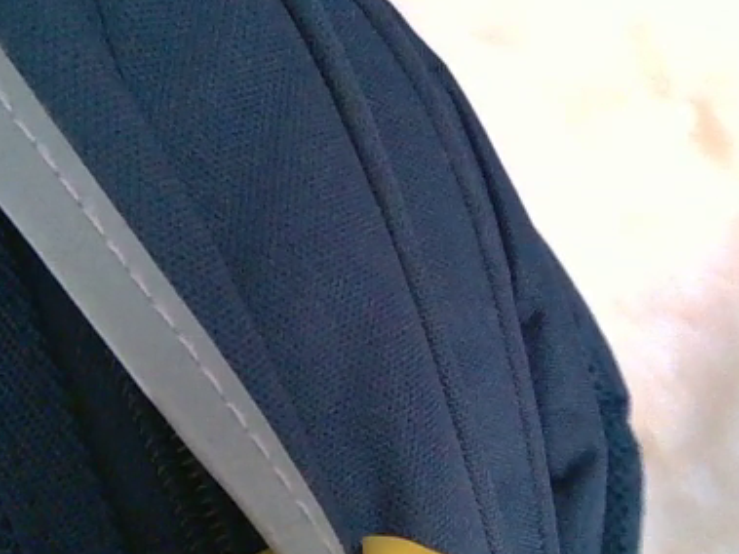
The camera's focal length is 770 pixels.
<question>Is it more than 20 cm from the camera to the surface at (488, 28)?</question>
<answer>yes</answer>
<question>Which is closest to the camera between the surface at (726, 441) and the surface at (548, 221)? Use a full sentence.</question>
<answer>Of the surface at (726, 441) and the surface at (548, 221), the lower depth value goes to the surface at (548, 221).</answer>
<question>Work out how far the surface at (51, 521) is from the surface at (488, 28). Use a full sentence.</question>
<answer>The distance separating the surface at (51, 521) and the surface at (488, 28) is roughly 22.9 cm.</answer>
<question>Please estimate how far the surface at (96, 395) lies from the surface at (548, 221). Use a full sentence.</question>
<answer>The surface at (548, 221) lies at a distance from the surface at (96, 395) of about 21.9 cm.</answer>
<question>which one closer to camera, the surface at (51, 521) or the surface at (667, 342)? Use a full sentence.</question>
<answer>Looking at the surface at (51, 521) and the surface at (667, 342), the camera sits closer to the surface at (51, 521).</answer>
<question>Please tell me the depth of the surface at (665, 6) as seen from the camera. Use a full sentence.</question>
<answer>The surface at (665, 6) has a depth from the camera of 30.9 cm.</answer>
<question>Could you estimate how far the surface at (96, 395) is from the camera? Use a full sentence.</question>
<answer>The camera sees the surface at (96, 395) at a depth of 8.4 cm.</answer>
